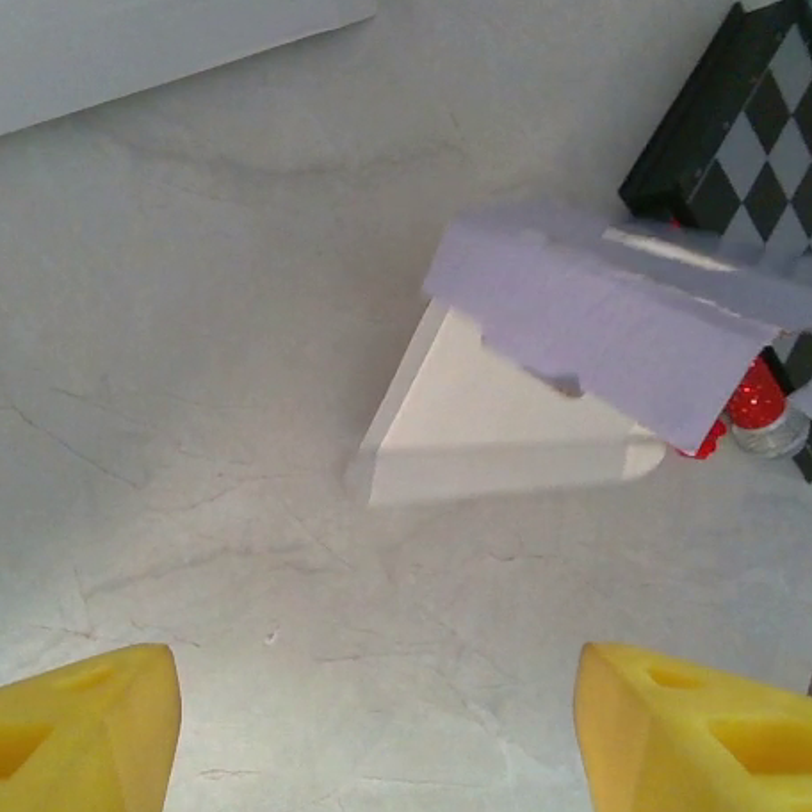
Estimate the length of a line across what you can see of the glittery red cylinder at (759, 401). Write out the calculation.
Actual size ≈ 4.1 cm
Edge pixels: (743, 428), (774, 378)
Size in pixels = √((774 − 743)² + (428 − 378)²) = 59 px
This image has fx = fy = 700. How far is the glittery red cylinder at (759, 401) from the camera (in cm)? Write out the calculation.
Depth = focal length × actual size ÷ size in pixels = 700 × 4.1 ÷ 59 = 48.6 cm
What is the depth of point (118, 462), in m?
0.299
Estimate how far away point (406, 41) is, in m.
0.348
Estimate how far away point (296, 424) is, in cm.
34.2
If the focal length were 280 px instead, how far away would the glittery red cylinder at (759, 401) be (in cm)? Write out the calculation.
Depth = focal length × actual size ÷ size in pixels = 280 × 4.1 ÷ 59 = 19.5 cm
